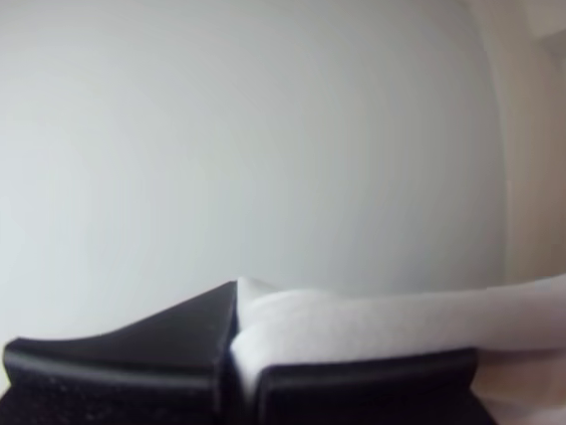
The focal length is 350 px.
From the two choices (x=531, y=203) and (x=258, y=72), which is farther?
(x=531, y=203)

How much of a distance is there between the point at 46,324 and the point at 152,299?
0.239 metres

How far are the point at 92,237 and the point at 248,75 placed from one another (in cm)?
48.5

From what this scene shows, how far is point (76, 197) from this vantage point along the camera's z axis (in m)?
0.599

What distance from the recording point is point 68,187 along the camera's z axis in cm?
59.3

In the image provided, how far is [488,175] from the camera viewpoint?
1031 mm

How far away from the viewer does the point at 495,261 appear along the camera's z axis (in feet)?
3.434

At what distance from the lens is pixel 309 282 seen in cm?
77.3

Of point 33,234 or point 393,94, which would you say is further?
point 393,94

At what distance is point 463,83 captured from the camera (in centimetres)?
99.7

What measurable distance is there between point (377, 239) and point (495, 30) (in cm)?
109.5

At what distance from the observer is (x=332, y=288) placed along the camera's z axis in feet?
2.607

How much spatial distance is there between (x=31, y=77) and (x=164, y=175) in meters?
0.381

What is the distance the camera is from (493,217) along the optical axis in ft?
3.412

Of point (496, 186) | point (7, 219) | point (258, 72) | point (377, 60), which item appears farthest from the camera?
point (496, 186)

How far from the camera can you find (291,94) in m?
0.771

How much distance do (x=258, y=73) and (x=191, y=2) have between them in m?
0.244

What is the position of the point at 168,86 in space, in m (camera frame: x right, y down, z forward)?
(-0.239, -0.267, 0.671)

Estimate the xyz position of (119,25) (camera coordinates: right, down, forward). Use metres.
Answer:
(-0.354, -0.421, 0.631)

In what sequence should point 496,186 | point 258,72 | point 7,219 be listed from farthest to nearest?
1. point 496,186
2. point 258,72
3. point 7,219

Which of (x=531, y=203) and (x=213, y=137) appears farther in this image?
(x=531, y=203)

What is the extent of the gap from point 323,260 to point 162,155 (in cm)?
42.5

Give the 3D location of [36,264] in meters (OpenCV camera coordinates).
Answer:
(-0.490, 0.111, 0.563)
